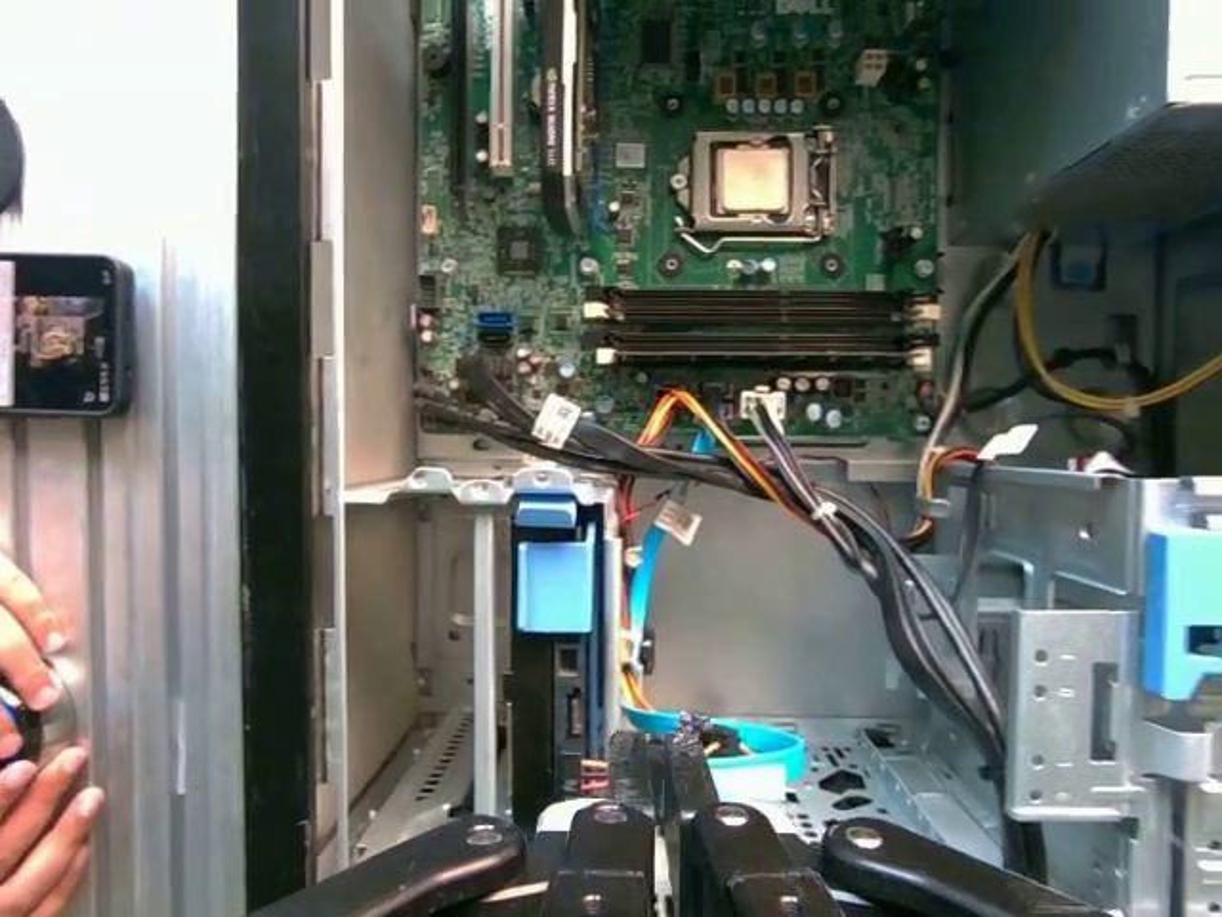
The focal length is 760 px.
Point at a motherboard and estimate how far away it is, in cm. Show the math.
Location: (680, 191)
Endpoints: (420, 214), (936, 222)
Apparent span = √((936 − 420)² + (222 − 214)²) = 516 px
Actual span ≈ 24.0 cm
Distance = focal length × actual span ÷ apparent span = 760 × 24.0 ÷ 516 = 35.3 cm
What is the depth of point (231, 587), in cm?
38.3
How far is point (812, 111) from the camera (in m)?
0.349
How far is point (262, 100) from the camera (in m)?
0.199
